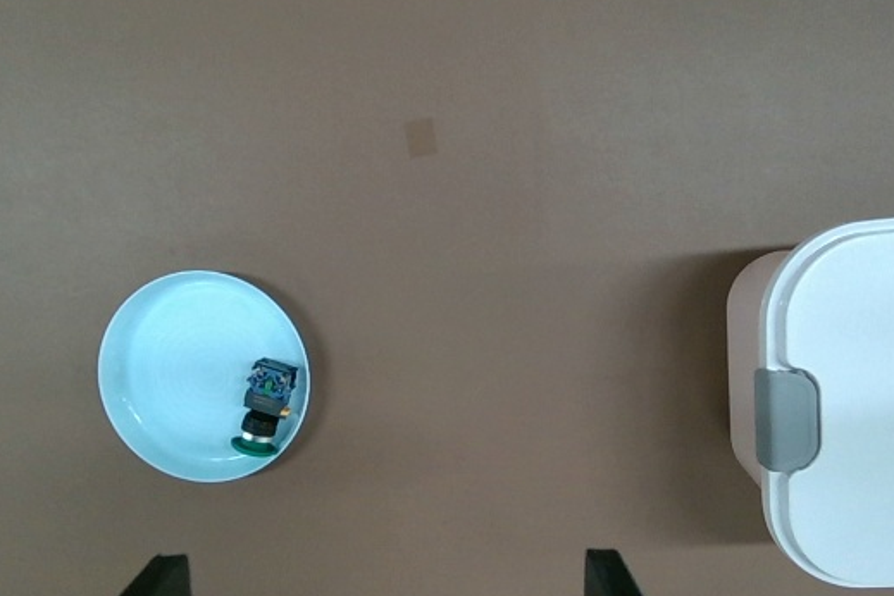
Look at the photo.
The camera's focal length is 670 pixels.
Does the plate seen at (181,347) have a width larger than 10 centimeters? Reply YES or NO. YES
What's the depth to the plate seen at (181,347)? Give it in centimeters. 58.6
